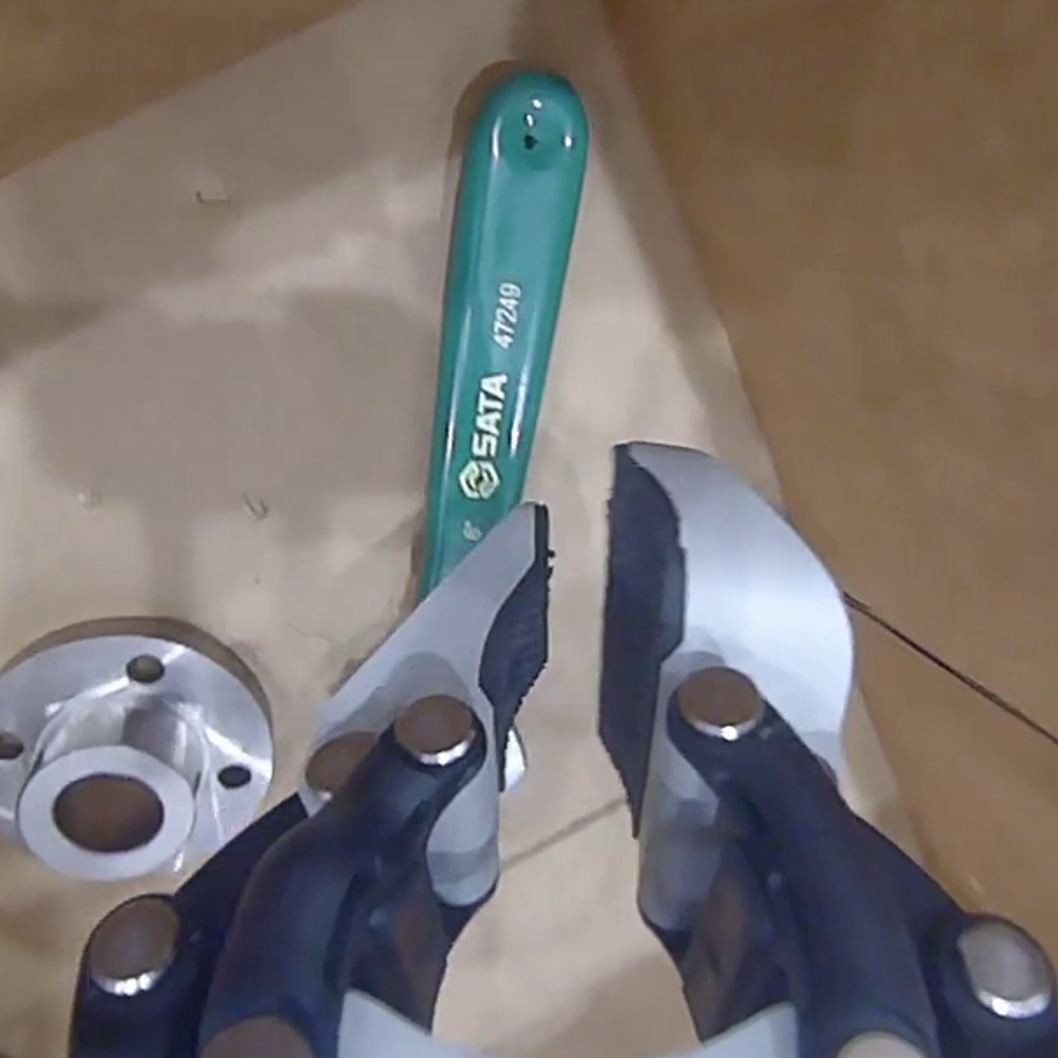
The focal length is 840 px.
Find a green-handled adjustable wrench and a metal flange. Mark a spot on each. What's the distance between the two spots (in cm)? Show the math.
Green-handled adjustable wrench: at (522, 171), depth ≈ 17.0 cm
Metal flange: at (119, 748), depth ≈ 17.6 cm
Gap in the image plane ≈ 14.6 cm
Depth gap = 17.6 - 17.0 = 0.6 cm
Straight-line distance = √(gap in the image plane² + depth gap²) = √(14.6² + 0.6²) = 14.6 cm
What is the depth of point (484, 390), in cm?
18.4
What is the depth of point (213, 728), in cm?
19.5
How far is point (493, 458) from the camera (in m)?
0.19
